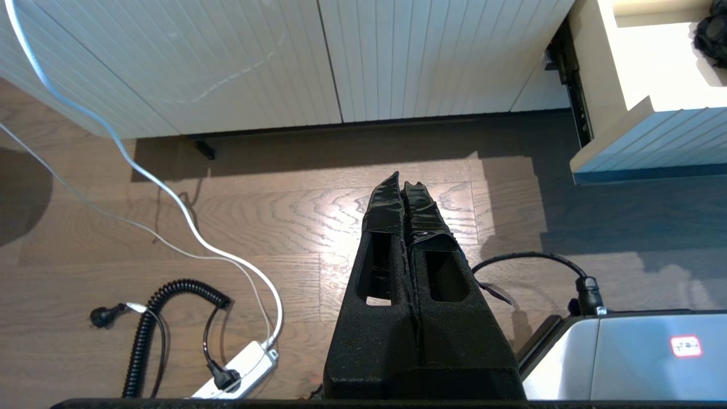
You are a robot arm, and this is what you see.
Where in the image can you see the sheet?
Not in view.
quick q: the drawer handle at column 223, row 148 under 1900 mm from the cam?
Not in frame.
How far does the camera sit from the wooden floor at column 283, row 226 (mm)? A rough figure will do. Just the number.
769
